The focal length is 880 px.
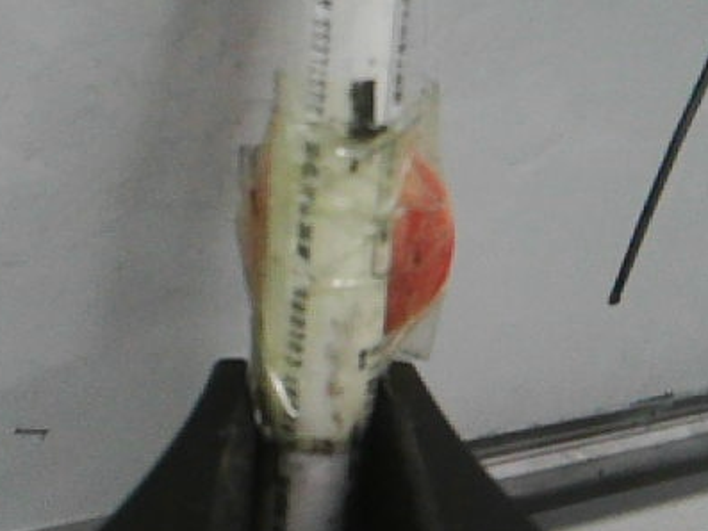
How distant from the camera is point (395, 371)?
11.2 centimetres

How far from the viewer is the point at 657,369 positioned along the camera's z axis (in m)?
0.201

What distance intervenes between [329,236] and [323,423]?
2.0 centimetres

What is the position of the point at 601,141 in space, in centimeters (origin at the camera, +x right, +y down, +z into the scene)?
(4.3, -2.2, 15.4)

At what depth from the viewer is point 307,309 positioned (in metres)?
0.089

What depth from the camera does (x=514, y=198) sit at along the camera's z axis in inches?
6.05

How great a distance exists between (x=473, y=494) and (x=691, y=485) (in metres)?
0.168

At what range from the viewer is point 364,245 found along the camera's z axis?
8.8 cm

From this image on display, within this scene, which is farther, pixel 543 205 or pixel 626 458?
pixel 626 458

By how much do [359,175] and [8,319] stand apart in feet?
0.221

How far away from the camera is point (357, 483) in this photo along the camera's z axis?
10.1 cm

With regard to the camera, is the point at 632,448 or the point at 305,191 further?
the point at 632,448

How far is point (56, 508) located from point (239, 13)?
0.090 meters

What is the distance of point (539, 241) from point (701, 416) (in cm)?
8.5

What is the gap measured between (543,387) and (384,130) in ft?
0.383

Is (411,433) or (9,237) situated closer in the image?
(411,433)

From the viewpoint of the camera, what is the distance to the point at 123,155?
11.9 cm

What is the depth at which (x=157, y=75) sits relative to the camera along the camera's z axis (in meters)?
0.114

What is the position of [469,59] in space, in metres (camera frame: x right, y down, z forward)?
(0.018, -0.031, 0.133)

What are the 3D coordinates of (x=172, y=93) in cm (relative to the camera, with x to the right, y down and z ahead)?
(-2.5, -2.3, 11.6)

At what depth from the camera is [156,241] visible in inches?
5.06

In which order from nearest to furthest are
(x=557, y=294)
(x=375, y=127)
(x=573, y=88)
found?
(x=375, y=127), (x=573, y=88), (x=557, y=294)

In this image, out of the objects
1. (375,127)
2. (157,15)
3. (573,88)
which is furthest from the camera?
(573,88)
